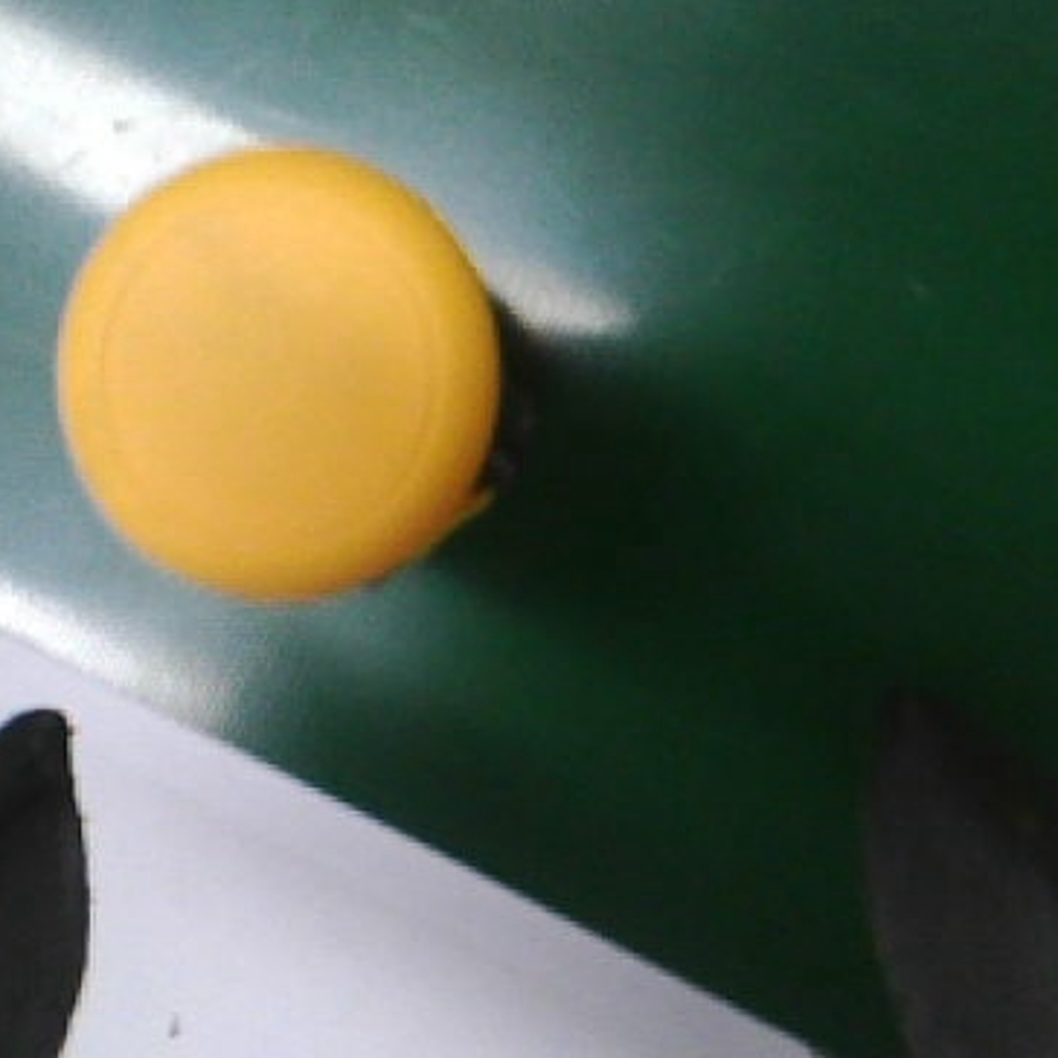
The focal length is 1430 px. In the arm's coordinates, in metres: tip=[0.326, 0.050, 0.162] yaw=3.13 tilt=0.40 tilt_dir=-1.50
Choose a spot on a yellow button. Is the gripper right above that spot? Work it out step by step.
Yellow button: at (280, 353)
Going straight down, the gripper lands at: (519, 678)
Gap right in the picture ≈ -0.015 m
Gap up in the picture ≈ 0.038 m
Picture right, in the arm's axes = (cos(yaw), sin(yaw)) = (cos(3.13), sin(3.13)) = (-1.000, 0.012)
Picture up, in the arm's axes = (-sin(yaw), cos(yaw)) = (-0.012, -1.000)
Move = gap right × picture right + gap up × picture up = -0.015 × (-1.000, 0.012) + 0.038 × (-0.012, -1.000) = (0.015, -0.038) m
New position = tip + move = (0.326, 0.050) + (0.015, -0.038) = (0.341, 0.012) m
Distance to move = √(0.015² + (-0.038)²) = 0.041 m
Lined up (within 0.02 m)? 0.041 ≥ 0.02, so no
